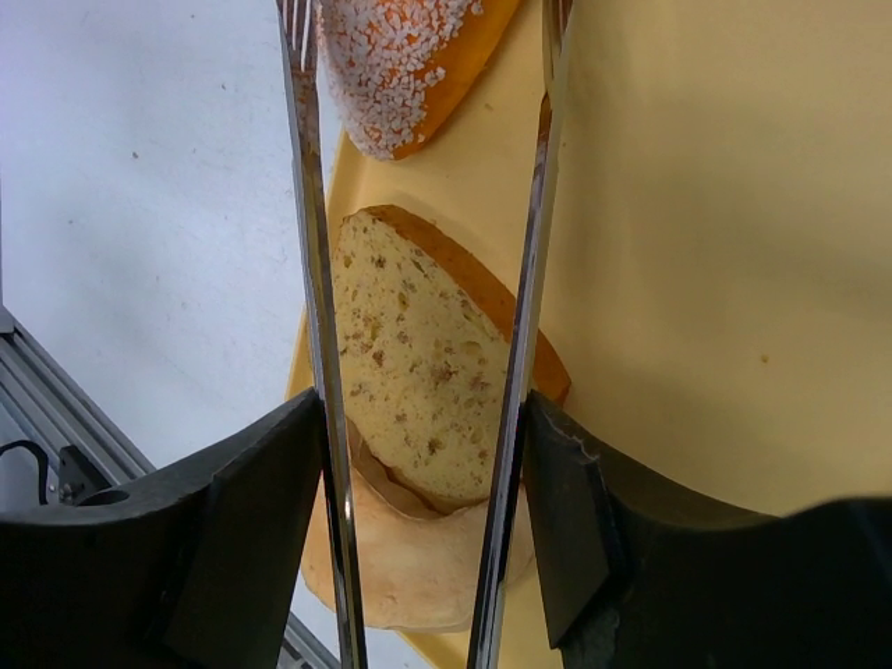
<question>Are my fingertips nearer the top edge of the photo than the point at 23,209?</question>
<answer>no</answer>
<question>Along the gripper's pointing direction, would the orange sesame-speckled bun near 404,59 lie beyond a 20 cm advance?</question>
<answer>no</answer>
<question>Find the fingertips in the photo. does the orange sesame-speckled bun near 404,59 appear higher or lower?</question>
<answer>higher</answer>
